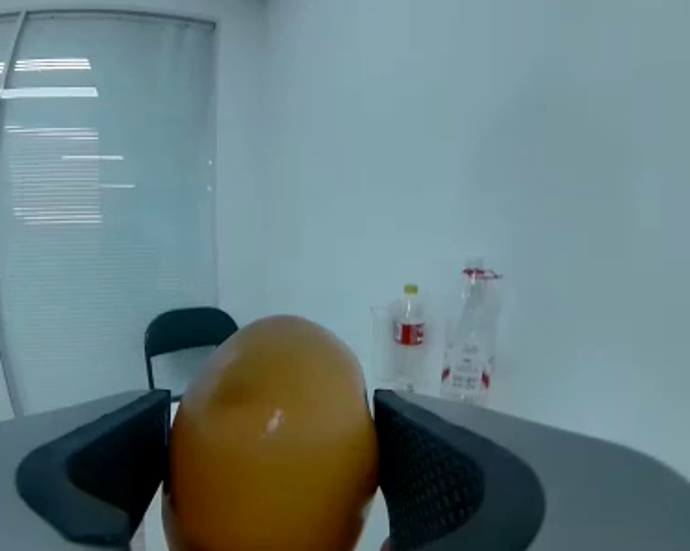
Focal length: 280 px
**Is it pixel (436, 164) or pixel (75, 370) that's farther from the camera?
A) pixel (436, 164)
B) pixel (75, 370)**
B) pixel (75, 370)

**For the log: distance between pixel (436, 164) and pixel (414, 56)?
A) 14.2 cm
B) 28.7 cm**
B) 28.7 cm

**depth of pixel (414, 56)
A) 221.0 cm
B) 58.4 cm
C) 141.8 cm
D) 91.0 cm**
B) 58.4 cm

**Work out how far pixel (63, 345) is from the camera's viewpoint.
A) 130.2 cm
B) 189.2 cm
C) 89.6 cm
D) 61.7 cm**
C) 89.6 cm

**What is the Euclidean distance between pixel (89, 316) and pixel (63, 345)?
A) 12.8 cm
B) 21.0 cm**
B) 21.0 cm

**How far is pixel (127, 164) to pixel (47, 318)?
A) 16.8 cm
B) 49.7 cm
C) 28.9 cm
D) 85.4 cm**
D) 85.4 cm

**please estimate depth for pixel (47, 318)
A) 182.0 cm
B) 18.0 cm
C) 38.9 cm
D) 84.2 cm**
D) 84.2 cm

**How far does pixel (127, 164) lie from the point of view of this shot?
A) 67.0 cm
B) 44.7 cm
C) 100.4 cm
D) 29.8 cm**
C) 100.4 cm

